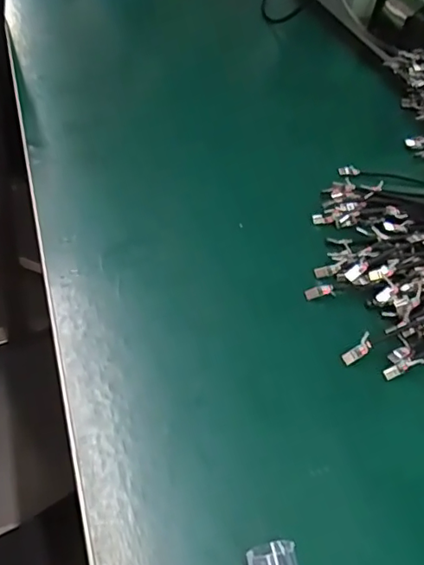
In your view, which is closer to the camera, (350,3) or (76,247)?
(76,247)

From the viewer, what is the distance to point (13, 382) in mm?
1136

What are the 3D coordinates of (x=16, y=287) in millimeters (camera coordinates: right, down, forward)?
(-387, 7, 1065)

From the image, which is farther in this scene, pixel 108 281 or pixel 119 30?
pixel 119 30

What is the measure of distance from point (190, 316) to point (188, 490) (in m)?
0.130

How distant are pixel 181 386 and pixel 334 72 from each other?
62.7 cm

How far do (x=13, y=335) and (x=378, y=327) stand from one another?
0.829 metres

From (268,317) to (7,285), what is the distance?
75.0 cm

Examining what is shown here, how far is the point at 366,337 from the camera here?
44.9 cm

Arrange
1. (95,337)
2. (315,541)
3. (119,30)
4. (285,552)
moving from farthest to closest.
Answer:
(119,30) > (95,337) > (315,541) > (285,552)

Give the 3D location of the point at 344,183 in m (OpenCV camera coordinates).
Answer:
(0.141, -0.107, 0.575)

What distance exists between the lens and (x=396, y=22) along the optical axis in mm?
785

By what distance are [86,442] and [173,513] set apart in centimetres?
7.0

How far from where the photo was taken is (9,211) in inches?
50.20

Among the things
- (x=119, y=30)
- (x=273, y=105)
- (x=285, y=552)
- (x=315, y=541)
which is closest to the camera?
(x=285, y=552)

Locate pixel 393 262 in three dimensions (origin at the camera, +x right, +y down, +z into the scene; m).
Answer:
(0.163, -0.020, 0.501)

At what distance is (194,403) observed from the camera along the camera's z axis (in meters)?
0.410

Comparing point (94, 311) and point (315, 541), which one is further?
point (94, 311)

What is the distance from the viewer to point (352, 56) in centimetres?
82.6

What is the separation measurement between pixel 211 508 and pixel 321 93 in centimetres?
65.5

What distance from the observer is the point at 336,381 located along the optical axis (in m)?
0.441

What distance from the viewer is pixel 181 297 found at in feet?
1.516

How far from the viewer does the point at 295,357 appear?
0.448 meters
